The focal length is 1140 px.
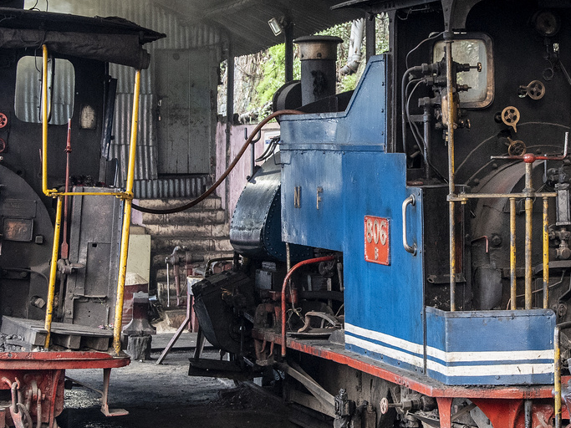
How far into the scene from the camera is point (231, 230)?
35.0ft

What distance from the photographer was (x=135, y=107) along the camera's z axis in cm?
823

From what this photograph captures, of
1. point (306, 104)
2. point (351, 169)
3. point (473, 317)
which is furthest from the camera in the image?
point (306, 104)

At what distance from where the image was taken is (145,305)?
36.1ft

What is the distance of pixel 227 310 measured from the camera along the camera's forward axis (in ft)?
34.1

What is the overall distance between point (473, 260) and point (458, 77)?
1.18m

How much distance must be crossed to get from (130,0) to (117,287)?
37.9 ft

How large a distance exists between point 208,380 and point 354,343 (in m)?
4.45

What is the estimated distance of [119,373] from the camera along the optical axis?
1255 centimetres

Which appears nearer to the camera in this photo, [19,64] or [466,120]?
[466,120]

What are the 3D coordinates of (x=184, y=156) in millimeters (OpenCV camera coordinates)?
(-1569, -899, 17929)

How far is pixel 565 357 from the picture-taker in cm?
644

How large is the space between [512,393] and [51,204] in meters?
4.05

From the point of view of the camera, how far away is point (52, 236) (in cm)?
861

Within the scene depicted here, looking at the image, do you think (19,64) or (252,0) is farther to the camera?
(252,0)

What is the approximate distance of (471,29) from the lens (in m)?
7.30

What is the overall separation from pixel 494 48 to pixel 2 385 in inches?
154

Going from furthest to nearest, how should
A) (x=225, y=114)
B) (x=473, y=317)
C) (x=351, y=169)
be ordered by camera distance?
(x=225, y=114), (x=351, y=169), (x=473, y=317)

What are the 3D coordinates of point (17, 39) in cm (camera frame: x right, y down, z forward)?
(-191, -125, 825)

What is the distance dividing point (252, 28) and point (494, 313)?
12671mm

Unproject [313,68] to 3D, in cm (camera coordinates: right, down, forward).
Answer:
(24, -127, 985)

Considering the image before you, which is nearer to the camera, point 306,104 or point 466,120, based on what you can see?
point 466,120

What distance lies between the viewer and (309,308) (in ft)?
31.6
